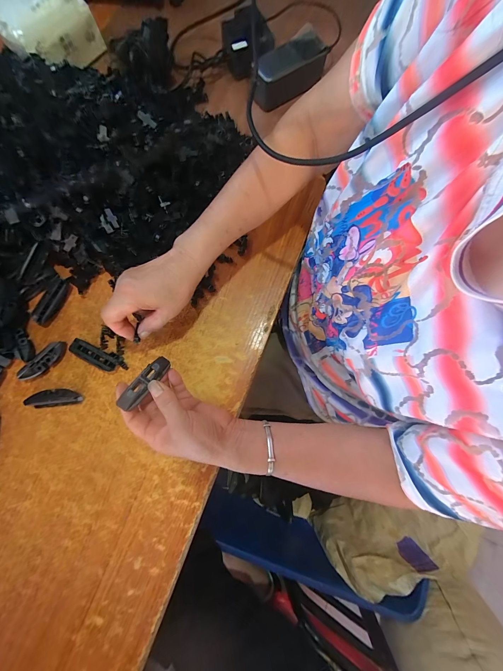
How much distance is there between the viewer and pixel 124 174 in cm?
33.2

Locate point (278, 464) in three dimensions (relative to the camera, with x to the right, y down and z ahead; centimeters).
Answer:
(3.0, 14.8, 29.2)

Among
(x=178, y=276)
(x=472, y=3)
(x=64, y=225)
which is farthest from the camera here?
(x=64, y=225)

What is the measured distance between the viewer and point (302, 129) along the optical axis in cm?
29.1

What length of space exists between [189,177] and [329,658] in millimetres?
862

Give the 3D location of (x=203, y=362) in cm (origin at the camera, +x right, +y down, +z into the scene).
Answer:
(-7.1, 4.0, 38.1)

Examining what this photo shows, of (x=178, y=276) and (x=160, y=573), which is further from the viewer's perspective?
(x=160, y=573)

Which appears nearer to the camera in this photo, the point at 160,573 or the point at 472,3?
the point at 472,3

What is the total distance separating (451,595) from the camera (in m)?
0.61

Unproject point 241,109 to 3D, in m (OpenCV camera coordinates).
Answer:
(-0.019, -0.406, 0.461)

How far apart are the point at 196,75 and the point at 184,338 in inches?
19.20

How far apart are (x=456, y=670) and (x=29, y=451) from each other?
2.748ft

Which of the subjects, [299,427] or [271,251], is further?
[271,251]

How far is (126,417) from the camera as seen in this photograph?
0.995 feet

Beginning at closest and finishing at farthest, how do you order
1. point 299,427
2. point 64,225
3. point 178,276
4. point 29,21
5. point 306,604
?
point 178,276
point 299,427
point 64,225
point 29,21
point 306,604

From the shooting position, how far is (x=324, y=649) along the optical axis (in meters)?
0.48

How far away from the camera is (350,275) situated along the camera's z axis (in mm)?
263

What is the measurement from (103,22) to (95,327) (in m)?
0.64

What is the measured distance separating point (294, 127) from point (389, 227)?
0.17m

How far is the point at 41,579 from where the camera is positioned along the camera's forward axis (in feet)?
1.07

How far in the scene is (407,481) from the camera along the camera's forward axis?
27.3 centimetres

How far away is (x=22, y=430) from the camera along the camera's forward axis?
1.178ft

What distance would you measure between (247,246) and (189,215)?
3.95 inches
